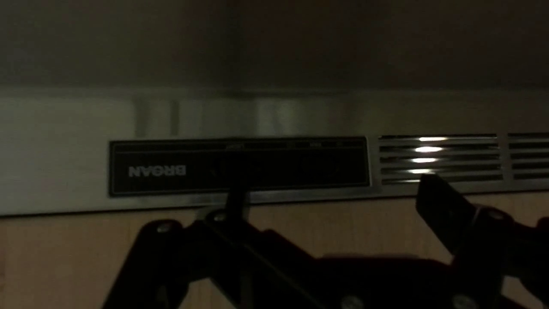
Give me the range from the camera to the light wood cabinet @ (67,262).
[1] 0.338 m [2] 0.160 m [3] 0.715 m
[2]

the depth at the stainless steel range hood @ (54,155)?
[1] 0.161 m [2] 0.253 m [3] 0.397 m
[1]

